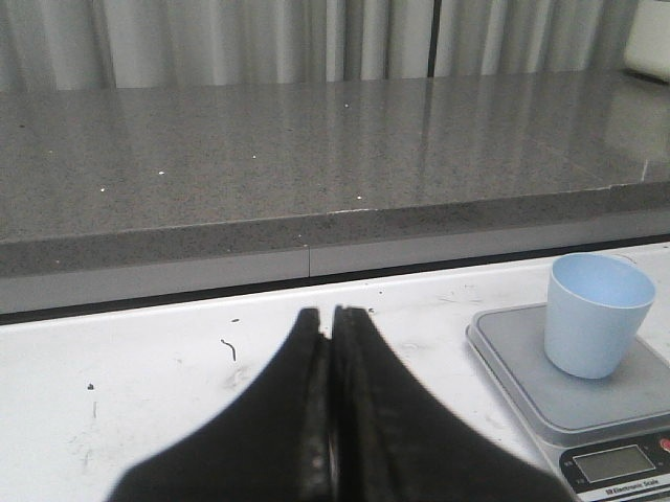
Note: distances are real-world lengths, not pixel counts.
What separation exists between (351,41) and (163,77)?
1.360 ft

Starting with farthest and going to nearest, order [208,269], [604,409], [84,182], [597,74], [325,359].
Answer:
[597,74], [84,182], [208,269], [604,409], [325,359]

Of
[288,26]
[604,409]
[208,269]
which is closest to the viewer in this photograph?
[604,409]

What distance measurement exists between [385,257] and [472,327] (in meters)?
0.157

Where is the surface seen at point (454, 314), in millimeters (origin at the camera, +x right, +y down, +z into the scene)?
(129, 94, 559)

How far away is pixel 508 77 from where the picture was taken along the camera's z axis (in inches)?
46.27

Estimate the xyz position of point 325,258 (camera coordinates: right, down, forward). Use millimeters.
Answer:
(-13, 36, 594)

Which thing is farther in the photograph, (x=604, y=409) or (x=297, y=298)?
(x=297, y=298)

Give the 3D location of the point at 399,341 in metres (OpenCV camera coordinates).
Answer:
(0.064, 0.115, 0.519)

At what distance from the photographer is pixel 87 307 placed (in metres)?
0.560

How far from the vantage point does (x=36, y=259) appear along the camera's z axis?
1.694 feet

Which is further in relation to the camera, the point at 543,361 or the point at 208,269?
the point at 208,269

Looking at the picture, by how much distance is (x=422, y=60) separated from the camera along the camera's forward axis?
117.3 centimetres

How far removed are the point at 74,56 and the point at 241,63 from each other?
1.071ft

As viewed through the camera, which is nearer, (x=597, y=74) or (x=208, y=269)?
(x=208, y=269)

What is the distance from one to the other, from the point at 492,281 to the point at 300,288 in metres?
0.228

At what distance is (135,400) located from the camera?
1.476 feet

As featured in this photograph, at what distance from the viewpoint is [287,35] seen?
1.081 m

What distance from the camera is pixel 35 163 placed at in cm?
68.3

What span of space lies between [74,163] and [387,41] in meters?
0.743

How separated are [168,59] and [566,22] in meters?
0.926

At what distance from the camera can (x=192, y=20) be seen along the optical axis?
1.063 m

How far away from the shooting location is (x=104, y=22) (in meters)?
1.024
